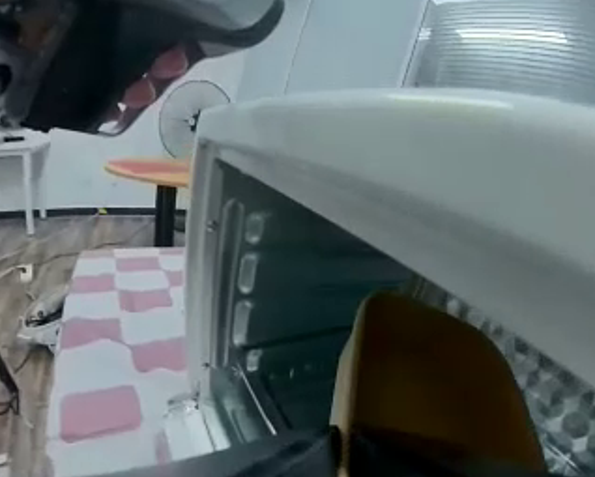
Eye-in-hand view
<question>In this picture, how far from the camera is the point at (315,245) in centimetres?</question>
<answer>23.1 centimeters or so.</answer>
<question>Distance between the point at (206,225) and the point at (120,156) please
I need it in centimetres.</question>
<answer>Roughly 291.3 centimeters.</answer>
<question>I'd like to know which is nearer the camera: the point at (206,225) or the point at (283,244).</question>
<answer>Pretty sure it's the point at (206,225).</answer>
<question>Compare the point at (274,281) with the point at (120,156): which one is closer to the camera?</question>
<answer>The point at (274,281) is nearer.</answer>
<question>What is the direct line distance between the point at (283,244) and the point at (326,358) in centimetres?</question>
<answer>Somewhere around 13.5 centimeters.</answer>
